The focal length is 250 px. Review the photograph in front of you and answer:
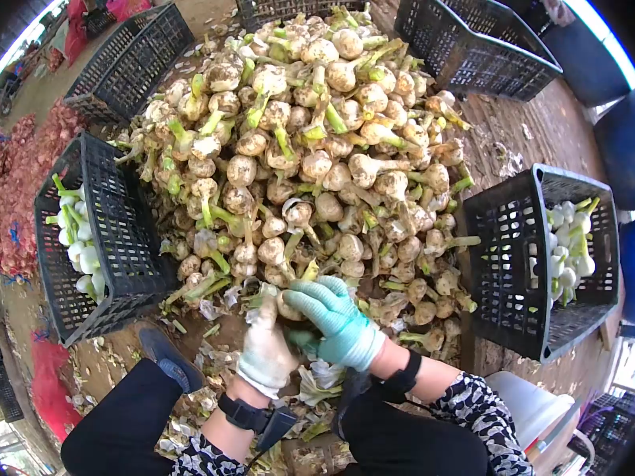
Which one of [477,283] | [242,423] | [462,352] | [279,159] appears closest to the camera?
[242,423]

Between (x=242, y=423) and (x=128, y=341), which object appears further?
(x=128, y=341)

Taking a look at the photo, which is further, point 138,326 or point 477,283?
point 138,326

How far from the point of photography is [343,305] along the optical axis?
11.50 inches

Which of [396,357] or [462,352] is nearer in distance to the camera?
[396,357]

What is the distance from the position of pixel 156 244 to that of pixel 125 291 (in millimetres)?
223

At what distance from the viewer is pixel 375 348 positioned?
286 millimetres

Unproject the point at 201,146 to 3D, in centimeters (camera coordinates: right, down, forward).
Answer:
(-17.4, -14.1, 32.3)

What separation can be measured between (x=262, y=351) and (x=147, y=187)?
0.537 m

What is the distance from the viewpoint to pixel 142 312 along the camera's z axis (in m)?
0.498

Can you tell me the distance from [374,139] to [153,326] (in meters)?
0.649

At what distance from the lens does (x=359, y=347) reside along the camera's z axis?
0.925ft

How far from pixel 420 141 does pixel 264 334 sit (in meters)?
0.397

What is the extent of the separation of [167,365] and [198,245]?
0.968ft

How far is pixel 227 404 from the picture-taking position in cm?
24.2

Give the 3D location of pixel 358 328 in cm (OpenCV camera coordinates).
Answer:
(5.1, 11.2, 28.8)

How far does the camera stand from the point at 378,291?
0.524 metres

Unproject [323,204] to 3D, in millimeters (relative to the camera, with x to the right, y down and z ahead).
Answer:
(11, -62, 451)

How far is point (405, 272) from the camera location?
1.614 ft

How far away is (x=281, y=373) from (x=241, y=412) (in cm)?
7.6

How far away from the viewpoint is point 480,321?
40.5 centimetres

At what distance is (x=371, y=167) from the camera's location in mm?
386

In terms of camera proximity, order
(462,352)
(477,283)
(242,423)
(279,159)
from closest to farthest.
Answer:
(242,423) < (279,159) < (477,283) < (462,352)
